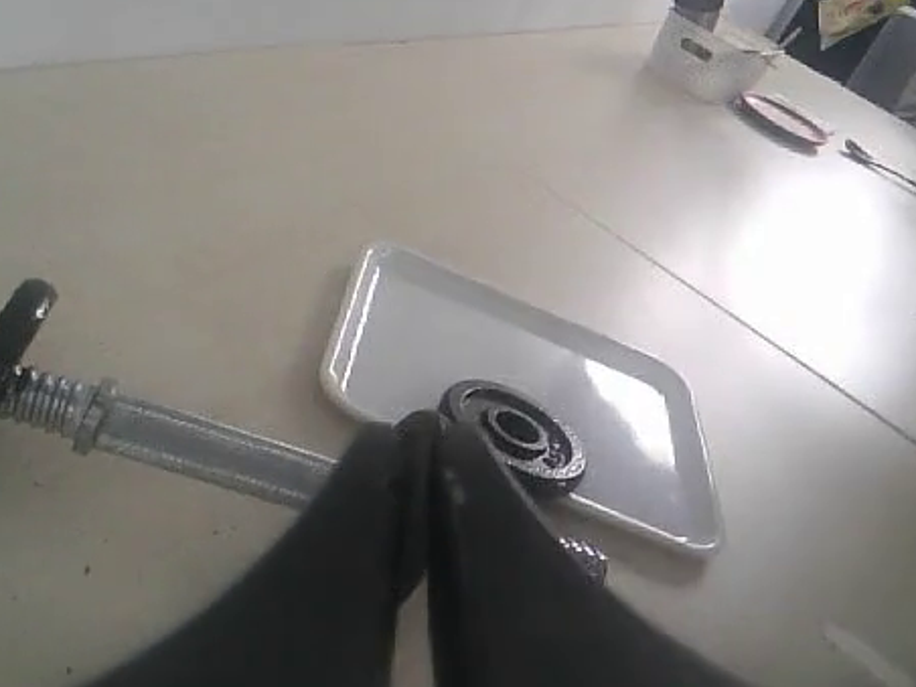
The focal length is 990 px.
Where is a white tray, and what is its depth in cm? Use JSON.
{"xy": [424, 329], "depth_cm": 65.4}
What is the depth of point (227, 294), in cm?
60.2
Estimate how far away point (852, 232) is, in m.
1.181
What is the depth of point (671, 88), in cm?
141.1
